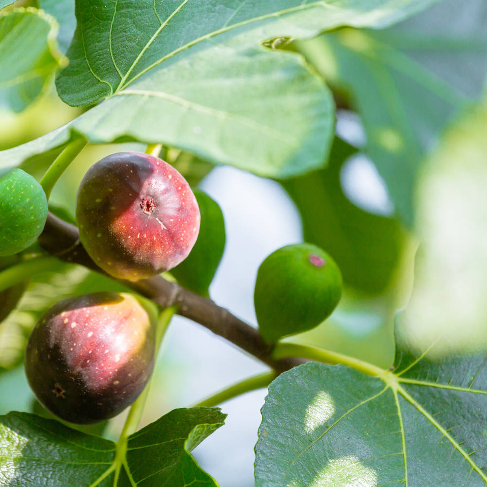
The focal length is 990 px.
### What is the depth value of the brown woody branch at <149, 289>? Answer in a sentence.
In this image, the depth of the brown woody branch at <149, 289> is roughly 42.5 centimeters.

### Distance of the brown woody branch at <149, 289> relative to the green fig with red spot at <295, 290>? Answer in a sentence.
The estimated distance from the brown woody branch at <149, 289> to the green fig with red spot at <295, 290> is 6.2 centimeters.

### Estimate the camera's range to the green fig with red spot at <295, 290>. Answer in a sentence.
From the lens, the green fig with red spot at <295, 290> is about 42.1 centimeters away.

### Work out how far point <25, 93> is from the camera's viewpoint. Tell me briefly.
The z-distance from the camera to point <25, 93> is 29.3 centimeters.

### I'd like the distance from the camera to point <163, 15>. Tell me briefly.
The camera depth at point <163, 15> is 36.0 centimeters.

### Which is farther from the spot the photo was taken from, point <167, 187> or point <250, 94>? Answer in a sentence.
Depth comparison of point <167, 187> and point <250, 94>: the farther is point <167, 187>.

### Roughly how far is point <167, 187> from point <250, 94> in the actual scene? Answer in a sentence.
Point <250, 94> lies at a distance from point <167, 187> of about 8.7 centimeters.

